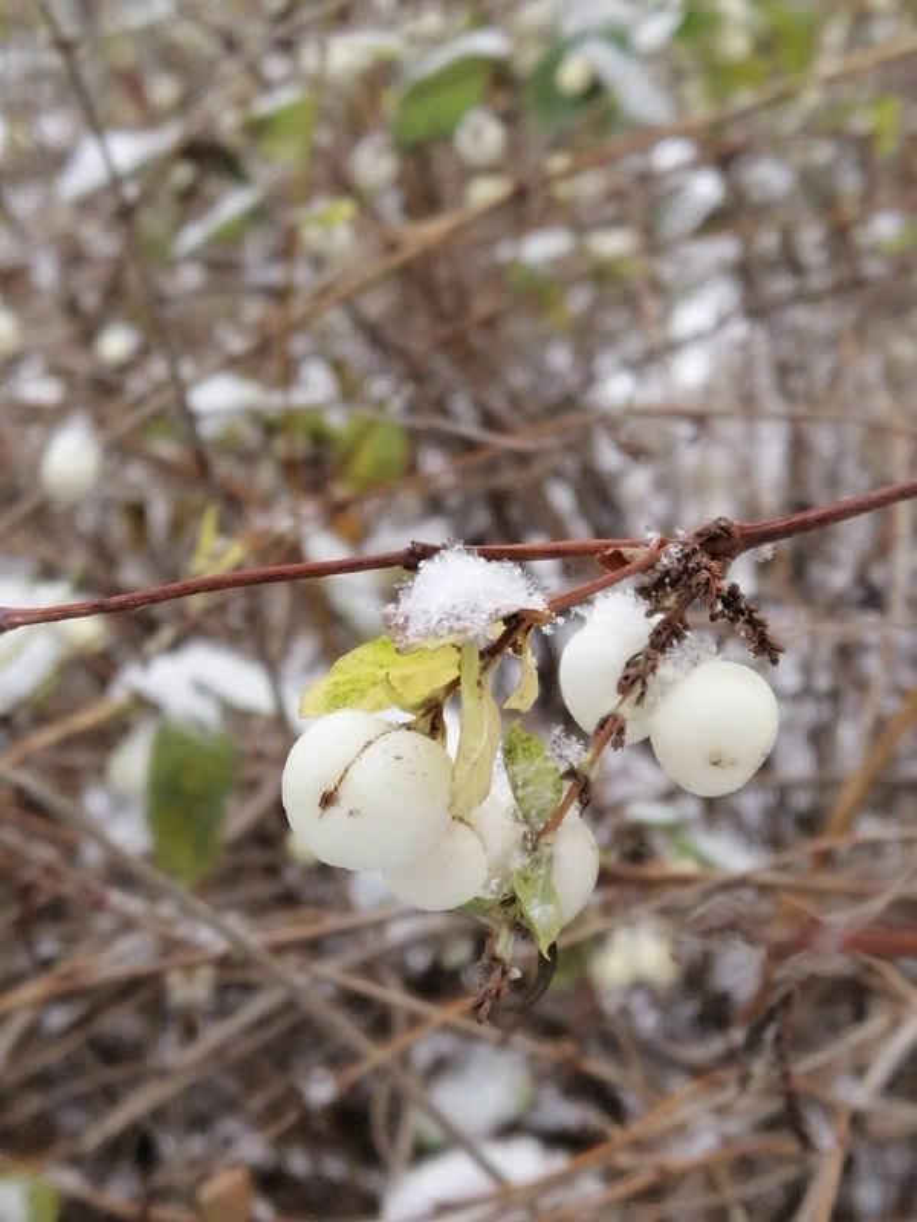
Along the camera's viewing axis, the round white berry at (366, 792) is 144 millimeters out.
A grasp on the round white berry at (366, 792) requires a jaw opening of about 13 millimeters.
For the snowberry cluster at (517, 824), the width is 38 millimeters.
